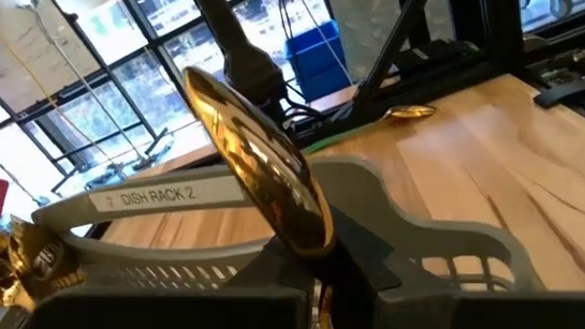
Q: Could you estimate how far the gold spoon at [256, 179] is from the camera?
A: The distance from the camera to the gold spoon at [256, 179] comes out to 7.1 cm.
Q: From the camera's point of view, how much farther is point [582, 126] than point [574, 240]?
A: Point [582, 126] sits deeper in the scene than point [574, 240], by 9.7 cm.
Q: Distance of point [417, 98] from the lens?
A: The camera is separated from point [417, 98] by 54.4 cm.
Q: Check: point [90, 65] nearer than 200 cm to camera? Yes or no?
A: No.
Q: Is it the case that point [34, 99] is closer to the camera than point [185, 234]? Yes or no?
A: No.
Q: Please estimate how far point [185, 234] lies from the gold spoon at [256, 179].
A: The Euclidean distance from point [185, 234] to the gold spoon at [256, 179] measures 49.2 cm.
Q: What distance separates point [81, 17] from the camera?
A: Seen from the camera, point [81, 17] lies at a depth of 286.7 cm.
